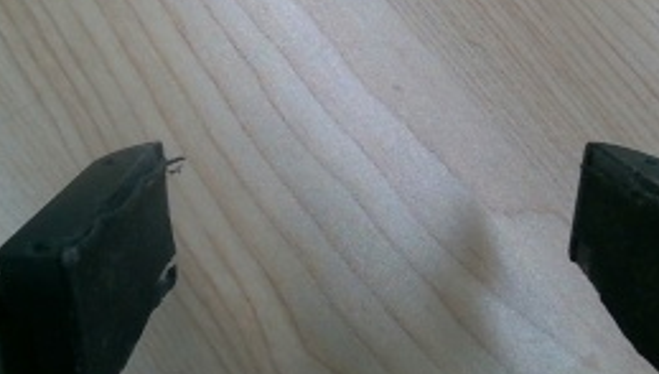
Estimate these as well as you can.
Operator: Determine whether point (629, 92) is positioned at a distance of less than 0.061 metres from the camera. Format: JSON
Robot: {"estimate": false}
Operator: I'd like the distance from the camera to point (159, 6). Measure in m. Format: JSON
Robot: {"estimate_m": 0.139}
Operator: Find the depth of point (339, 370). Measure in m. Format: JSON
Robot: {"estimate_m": 0.127}
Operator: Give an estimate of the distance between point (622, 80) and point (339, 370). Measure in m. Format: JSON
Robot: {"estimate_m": 0.102}
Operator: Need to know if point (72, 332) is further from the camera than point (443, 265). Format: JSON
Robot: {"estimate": false}
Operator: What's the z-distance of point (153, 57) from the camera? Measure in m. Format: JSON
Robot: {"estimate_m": 0.137}
